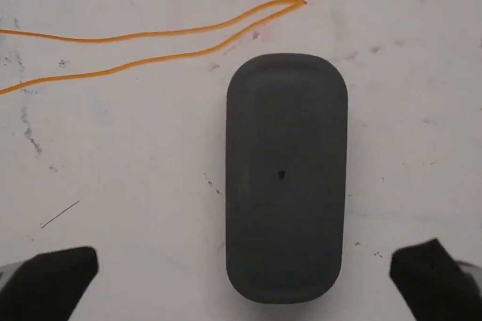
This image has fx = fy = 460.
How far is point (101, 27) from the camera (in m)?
0.235
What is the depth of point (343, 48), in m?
0.241
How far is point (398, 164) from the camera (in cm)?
24.9
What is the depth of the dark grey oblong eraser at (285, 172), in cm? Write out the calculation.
Physical size ≈ 12.6 cm
Edge pixels: (282, 303), (288, 53)
Apparent size = √((288 − 282)² + (303 − 53)²) = 250 px
Distance from the camera = focal length × physical size / apparent size = 460 × 12.6 / 250 = 23.2 cm
